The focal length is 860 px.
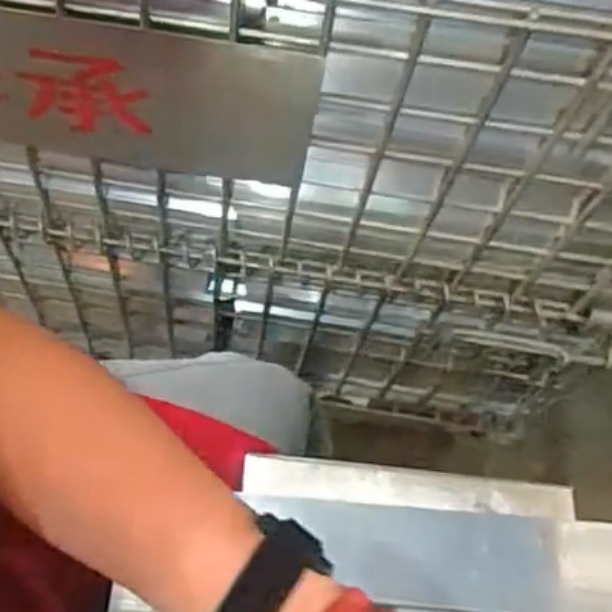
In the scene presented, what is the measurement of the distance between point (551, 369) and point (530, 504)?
0.28 m

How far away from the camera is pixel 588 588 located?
23.52 inches

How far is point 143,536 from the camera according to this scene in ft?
1.24

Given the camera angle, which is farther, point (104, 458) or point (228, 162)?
point (228, 162)

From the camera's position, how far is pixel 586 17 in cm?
43.7

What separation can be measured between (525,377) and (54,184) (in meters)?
0.51

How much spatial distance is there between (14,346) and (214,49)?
0.21 metres

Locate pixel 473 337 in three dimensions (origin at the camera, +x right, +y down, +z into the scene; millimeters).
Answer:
(152, 27, 822)

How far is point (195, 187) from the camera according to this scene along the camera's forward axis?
0.64 metres

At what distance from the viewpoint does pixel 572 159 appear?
0.55 m

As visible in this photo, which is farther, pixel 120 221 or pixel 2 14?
pixel 120 221

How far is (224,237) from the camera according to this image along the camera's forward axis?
0.71m

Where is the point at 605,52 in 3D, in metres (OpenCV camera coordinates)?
(0.153, -0.131, 0.452)

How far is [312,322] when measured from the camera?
2.829 feet

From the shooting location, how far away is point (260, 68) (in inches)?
19.27

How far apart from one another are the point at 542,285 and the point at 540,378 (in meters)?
0.22

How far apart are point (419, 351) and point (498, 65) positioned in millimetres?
446

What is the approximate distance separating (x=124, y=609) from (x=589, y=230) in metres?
0.40

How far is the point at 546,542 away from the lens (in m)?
0.60

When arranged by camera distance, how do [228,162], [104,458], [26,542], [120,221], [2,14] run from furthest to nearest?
[120,221]
[228,162]
[26,542]
[2,14]
[104,458]

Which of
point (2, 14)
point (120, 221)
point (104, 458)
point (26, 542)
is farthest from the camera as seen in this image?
point (120, 221)

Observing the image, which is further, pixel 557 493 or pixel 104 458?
pixel 557 493

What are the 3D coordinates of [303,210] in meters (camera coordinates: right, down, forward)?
(-0.002, -0.073, 0.653)
